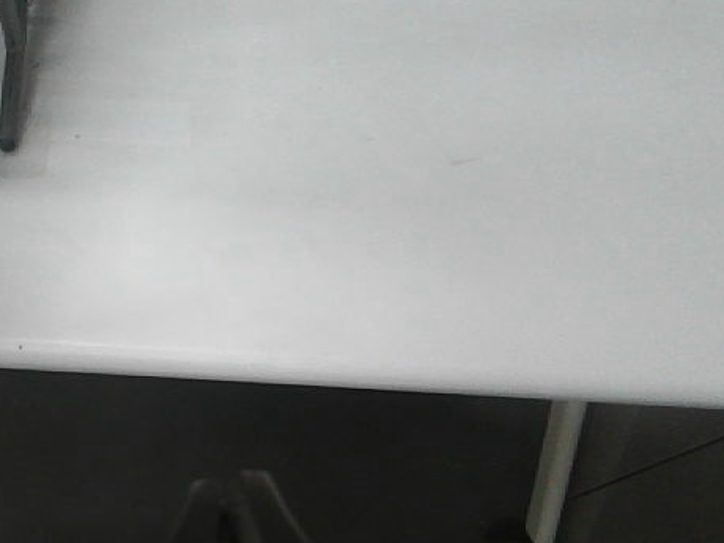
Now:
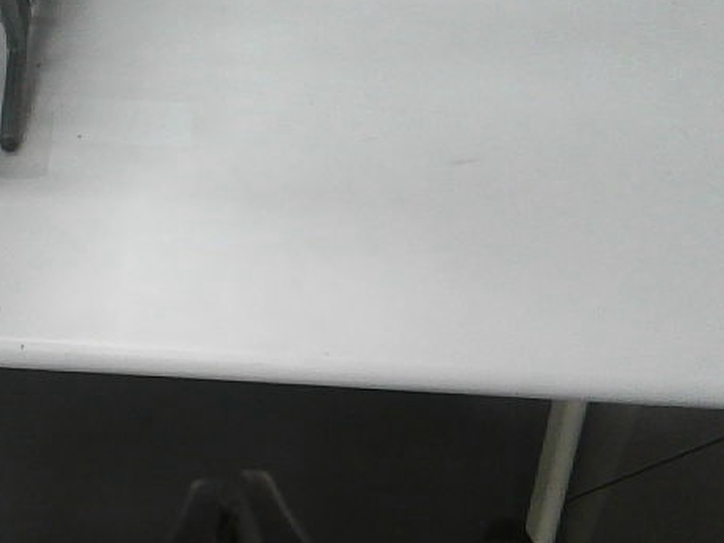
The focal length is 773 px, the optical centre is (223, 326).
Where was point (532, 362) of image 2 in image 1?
[532, 362]
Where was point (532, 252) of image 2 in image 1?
[532, 252]
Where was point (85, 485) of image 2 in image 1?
[85, 486]
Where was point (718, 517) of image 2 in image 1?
[718, 517]
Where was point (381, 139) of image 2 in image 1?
[381, 138]
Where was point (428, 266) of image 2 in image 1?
[428, 266]
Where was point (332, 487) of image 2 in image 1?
[332, 487]
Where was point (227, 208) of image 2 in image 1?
[226, 208]
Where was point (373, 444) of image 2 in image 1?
[373, 444]
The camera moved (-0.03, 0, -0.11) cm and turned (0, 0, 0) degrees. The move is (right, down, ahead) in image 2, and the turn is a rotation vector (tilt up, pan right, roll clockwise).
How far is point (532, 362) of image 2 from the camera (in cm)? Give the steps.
Match in image 1: (532, 362)
Lens distortion: small
Without the rotation = (532, 362) rotated by (0, 0, 0) degrees = (532, 362)
Shift in x = 532 - 532 = 0 px, too small to triangulate
Depth by eye: about 37.8 cm
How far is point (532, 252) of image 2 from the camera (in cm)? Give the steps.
Match in image 1: (532, 252)
Lens distortion: small
Without the rotation = (532, 252) rotated by (0, 0, 0) degrees = (532, 252)
Shift in x = 532 - 532 = 0 px, too small to triangulate
Depth by eye: about 40.0 cm
